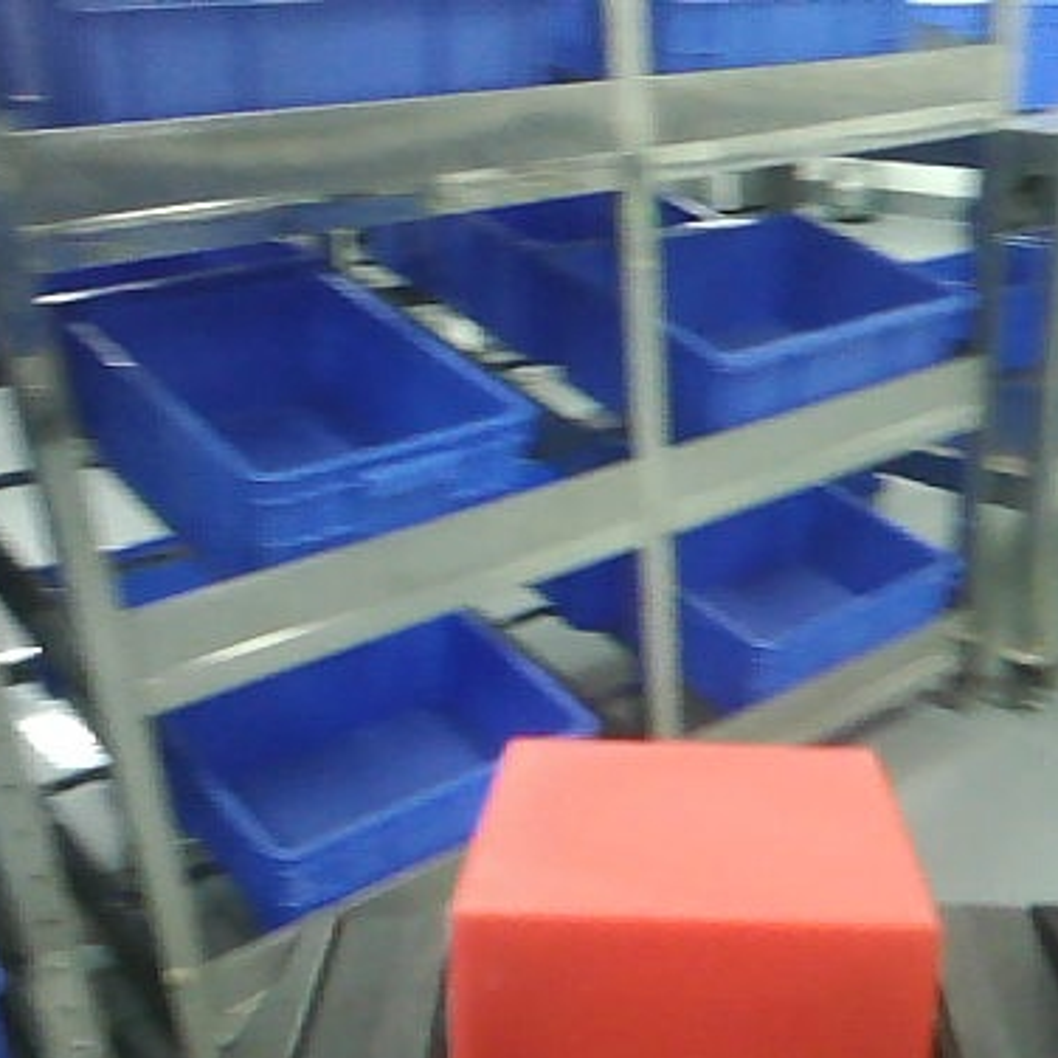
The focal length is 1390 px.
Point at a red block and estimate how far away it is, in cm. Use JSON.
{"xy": [690, 1028], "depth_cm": 9.3}
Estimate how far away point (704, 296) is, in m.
2.15
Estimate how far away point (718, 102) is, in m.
1.50
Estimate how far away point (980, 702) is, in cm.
224.2
